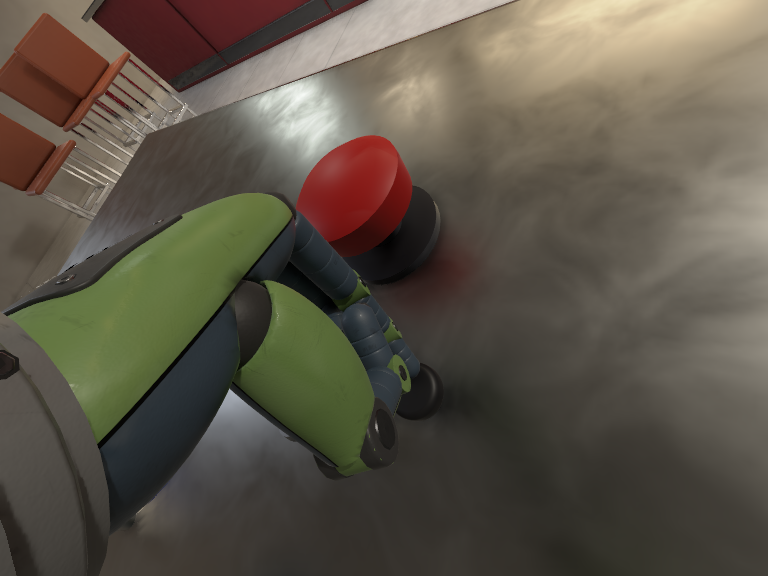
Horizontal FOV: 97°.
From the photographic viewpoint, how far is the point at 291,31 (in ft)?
9.653

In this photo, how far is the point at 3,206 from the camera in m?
4.519

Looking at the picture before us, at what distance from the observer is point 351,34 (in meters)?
2.416

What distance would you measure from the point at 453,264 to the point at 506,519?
0.150 metres

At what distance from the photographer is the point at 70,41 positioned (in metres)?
2.660

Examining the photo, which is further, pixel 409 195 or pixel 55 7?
pixel 55 7

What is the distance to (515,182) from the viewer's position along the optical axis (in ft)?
0.795

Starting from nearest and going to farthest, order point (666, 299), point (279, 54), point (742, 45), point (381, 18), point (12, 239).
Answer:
point (666, 299)
point (742, 45)
point (381, 18)
point (279, 54)
point (12, 239)

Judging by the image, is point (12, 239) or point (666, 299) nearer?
point (666, 299)

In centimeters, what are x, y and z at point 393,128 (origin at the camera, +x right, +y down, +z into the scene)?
(1.0, -16.1, 34.5)

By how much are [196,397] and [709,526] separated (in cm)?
18.9

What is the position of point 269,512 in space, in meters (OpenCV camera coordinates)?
(-0.080, 0.157, 0.240)

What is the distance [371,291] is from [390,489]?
13.7cm

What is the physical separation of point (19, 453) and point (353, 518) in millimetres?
211

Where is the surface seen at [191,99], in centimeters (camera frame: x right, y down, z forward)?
(-227.8, -223.1, 405.0)

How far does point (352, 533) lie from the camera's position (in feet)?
0.668

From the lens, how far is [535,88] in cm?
26.8

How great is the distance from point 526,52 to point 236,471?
1.372 ft

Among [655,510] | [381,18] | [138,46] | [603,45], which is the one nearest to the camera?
[655,510]

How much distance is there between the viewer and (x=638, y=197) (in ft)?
0.639

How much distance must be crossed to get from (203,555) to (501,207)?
13.23 inches

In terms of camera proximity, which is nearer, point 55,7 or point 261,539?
point 261,539

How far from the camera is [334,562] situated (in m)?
0.202
